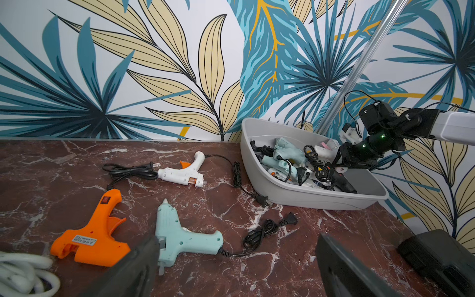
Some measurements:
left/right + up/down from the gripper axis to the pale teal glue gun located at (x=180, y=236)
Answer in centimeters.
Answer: left 9.6 cm, down 16.3 cm
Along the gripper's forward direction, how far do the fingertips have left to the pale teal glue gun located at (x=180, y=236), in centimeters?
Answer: roughly 12.4 cm
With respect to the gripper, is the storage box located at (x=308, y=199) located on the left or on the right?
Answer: right
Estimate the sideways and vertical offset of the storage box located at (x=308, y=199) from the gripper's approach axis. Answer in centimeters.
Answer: right 18.4 cm, down 21.9 cm
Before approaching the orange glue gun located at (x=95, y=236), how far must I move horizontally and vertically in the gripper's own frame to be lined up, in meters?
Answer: left 0.209 m, down 0.132 m
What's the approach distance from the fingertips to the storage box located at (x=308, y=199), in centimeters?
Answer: roughly 26.4 cm
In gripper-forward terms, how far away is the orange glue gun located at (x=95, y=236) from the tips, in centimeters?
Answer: roughly 10.1 cm
